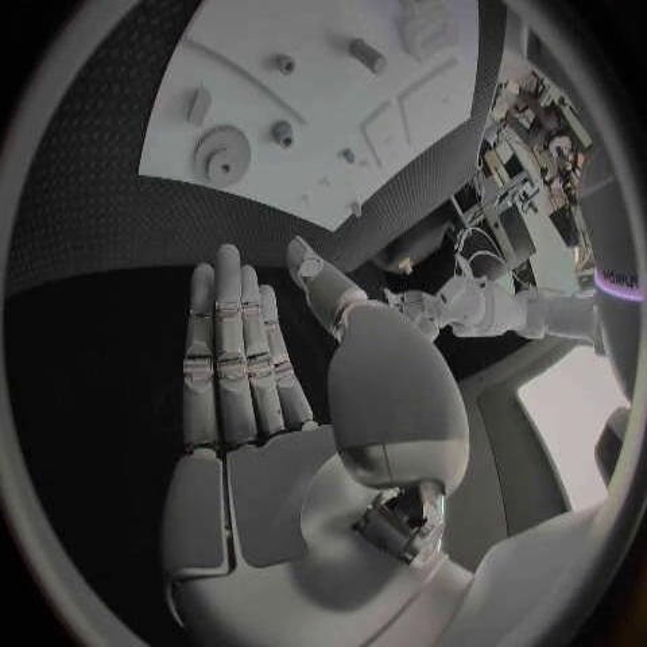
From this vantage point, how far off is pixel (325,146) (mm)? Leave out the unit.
203

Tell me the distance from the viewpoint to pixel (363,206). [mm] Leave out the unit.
393

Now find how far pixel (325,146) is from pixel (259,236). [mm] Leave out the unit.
175

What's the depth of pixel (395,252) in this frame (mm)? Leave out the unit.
1348

